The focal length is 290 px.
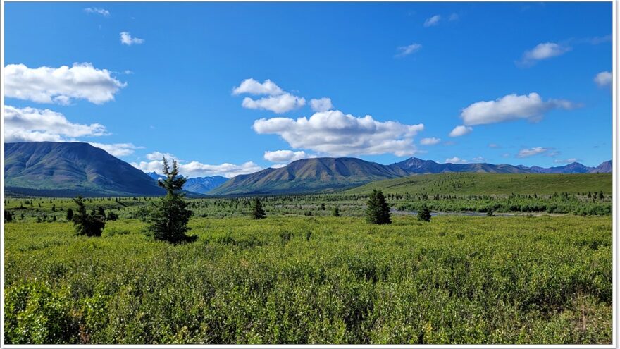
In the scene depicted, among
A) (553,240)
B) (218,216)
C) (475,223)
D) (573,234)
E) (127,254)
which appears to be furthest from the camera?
(218,216)

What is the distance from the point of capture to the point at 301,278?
932 cm

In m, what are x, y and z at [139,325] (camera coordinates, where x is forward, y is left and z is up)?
(5.83, 3.41, -3.03)

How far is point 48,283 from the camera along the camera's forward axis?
26.7ft

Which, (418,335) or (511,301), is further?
(511,301)

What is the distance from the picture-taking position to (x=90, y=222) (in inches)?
1091

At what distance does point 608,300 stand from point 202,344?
11.1 m

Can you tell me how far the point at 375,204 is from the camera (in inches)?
1607

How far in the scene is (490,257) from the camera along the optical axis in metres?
12.4

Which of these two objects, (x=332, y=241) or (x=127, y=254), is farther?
(x=332, y=241)

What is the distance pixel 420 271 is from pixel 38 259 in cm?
1494

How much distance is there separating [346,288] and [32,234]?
34064 mm

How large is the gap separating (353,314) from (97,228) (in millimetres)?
30461

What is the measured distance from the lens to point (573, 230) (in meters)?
26.2

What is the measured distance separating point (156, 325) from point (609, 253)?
1720 cm

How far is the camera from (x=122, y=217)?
2805 inches

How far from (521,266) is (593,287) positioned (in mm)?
1862

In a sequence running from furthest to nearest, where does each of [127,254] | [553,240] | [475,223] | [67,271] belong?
[475,223], [553,240], [127,254], [67,271]

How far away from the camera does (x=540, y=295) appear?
27.9 ft

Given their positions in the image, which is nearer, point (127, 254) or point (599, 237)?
point (127, 254)

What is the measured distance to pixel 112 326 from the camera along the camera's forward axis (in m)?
5.75

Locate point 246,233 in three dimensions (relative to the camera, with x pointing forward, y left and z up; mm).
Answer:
(25156, 5520, -5123)

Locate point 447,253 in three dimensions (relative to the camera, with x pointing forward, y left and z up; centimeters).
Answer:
(1322, -627, -359)
